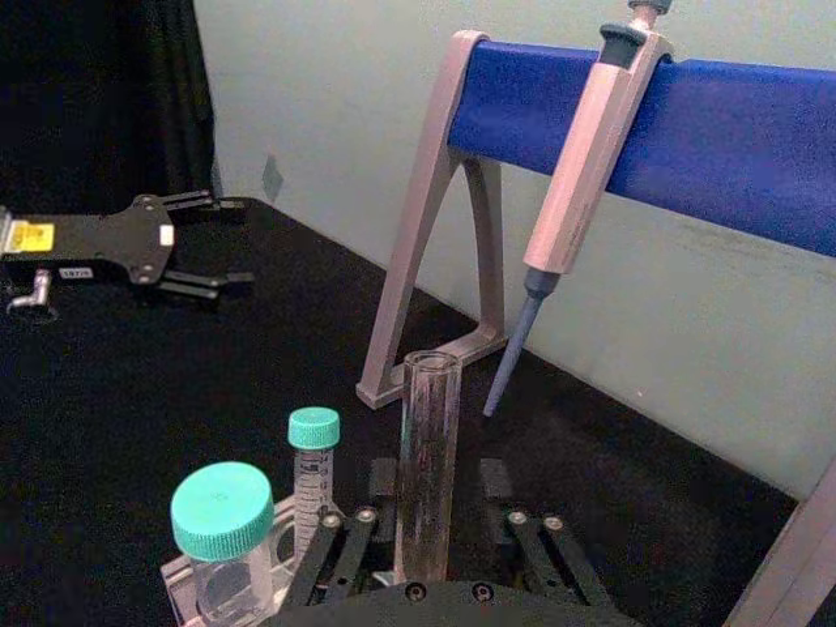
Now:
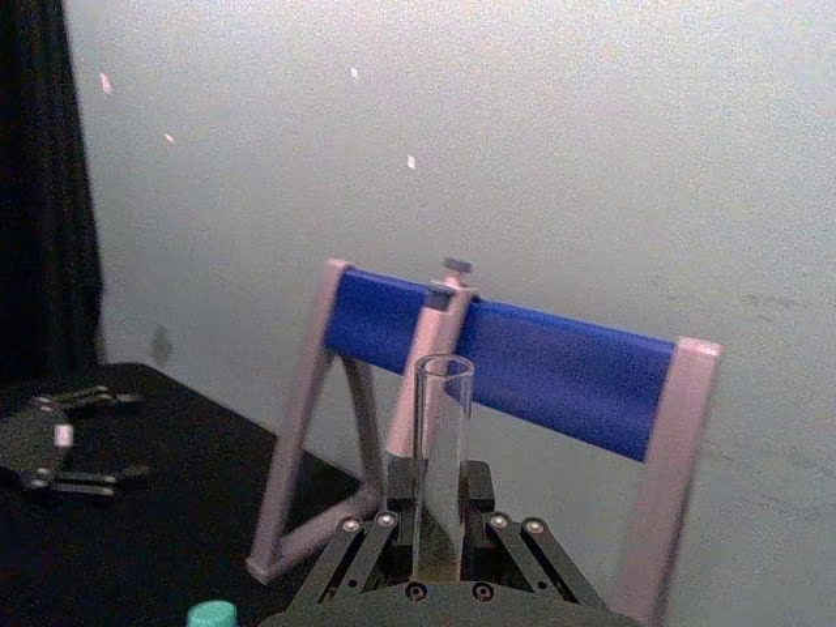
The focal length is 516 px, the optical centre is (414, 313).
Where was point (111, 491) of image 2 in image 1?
[215, 295]
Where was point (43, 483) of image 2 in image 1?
[149, 280]
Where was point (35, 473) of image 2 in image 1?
[142, 270]
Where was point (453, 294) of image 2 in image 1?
[641, 42]
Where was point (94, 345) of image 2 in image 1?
[211, 182]
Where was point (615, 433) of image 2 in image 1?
out of view
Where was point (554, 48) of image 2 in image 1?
out of view
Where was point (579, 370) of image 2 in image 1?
[835, 149]
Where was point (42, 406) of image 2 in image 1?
[146, 206]
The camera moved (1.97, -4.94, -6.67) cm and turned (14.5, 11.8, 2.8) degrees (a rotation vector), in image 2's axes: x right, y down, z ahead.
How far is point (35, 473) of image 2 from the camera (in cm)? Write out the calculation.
Match in image 1: (142, 270)
Lens distortion: small
Without the rotation = (142, 270) rotated by (-14.5, -11.8, -2.8) degrees = (-18, 424)
Shift in x = -18 - 35 = -53 px
Pixels from centre = -18 - 414 = -432 px
Depth = (focal length × move right - pixels from centre × move ahead) / shift = (516 × 1.97 - (-432) × (-6.67)) / (-53) = (1016.52 - 2881.44) / (-53) = -1864.92 / (-53) = 35.2 cm
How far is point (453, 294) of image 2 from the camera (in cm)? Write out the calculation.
Match in image 1: (641, 42)
Lens distortion: small
Without the rotation = (641, 42) rotated by (-14.5, -11.8, -2.8) degrees = (500, 196)
Shift in y = 196 - 294 = -98 px
Pixels from centre = 196 - 313 = -117 px
Depth = (focal length × move down - pixels from centre × move ahead) / shift = (516 × (-4.94) - (-117) × (-6.67)) / (-98) = (-2549.04 - 780.39) / (-98) = -3329.43 / (-98) = 34.0 cm
